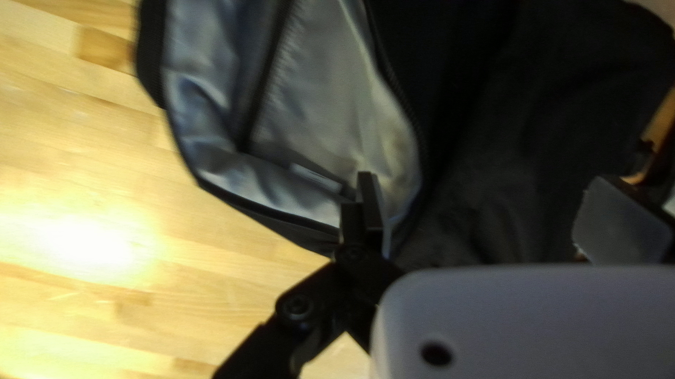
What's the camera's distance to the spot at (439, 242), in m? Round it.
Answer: 0.37
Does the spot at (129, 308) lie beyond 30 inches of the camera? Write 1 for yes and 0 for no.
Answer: 0
